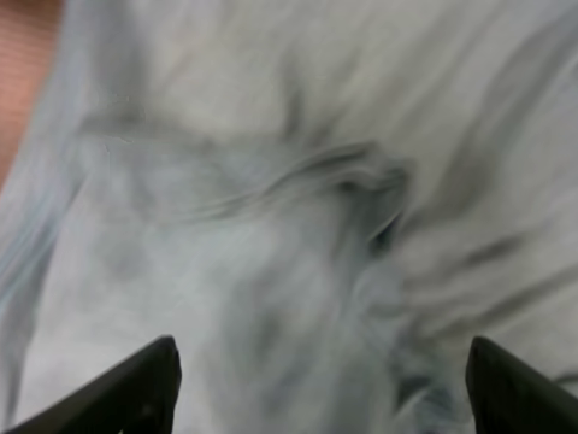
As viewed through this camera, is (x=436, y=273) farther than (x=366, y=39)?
Yes

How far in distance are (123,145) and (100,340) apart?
0.257 ft

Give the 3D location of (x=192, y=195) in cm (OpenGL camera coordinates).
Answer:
(-3.7, 0.8, -15.5)

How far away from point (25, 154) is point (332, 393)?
16.0cm

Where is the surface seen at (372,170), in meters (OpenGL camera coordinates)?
(0.036, 0.020, -0.164)

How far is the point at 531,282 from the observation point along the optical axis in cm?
19.0

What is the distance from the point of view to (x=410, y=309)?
0.182 metres

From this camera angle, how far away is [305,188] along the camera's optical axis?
0.529 ft

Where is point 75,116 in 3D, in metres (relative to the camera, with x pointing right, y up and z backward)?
(-0.074, 0.035, -0.143)

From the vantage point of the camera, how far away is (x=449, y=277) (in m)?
0.182

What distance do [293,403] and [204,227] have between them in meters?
0.094

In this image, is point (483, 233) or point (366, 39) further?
point (483, 233)

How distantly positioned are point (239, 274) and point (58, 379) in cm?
8.2

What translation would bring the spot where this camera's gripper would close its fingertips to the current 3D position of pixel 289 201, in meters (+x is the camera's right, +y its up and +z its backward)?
(-0.008, 0.040, -0.067)

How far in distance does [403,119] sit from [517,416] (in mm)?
121

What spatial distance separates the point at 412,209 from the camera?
171mm

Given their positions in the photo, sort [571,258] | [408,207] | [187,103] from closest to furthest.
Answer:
[187,103], [408,207], [571,258]

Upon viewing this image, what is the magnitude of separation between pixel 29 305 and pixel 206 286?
64mm

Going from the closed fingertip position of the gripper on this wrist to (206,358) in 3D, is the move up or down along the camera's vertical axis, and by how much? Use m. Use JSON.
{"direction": "down", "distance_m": 0.027}

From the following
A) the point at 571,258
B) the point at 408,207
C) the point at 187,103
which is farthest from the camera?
the point at 571,258

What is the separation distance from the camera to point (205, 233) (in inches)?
6.26

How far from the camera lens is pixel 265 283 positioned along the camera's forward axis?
16.8 centimetres

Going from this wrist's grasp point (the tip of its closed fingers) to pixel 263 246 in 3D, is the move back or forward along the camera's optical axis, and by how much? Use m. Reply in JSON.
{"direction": "forward", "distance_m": 0.069}

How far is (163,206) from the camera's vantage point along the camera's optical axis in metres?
0.154

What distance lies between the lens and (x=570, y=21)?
162mm

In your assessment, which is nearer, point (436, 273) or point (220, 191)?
point (220, 191)

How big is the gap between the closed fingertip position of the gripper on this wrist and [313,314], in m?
0.080
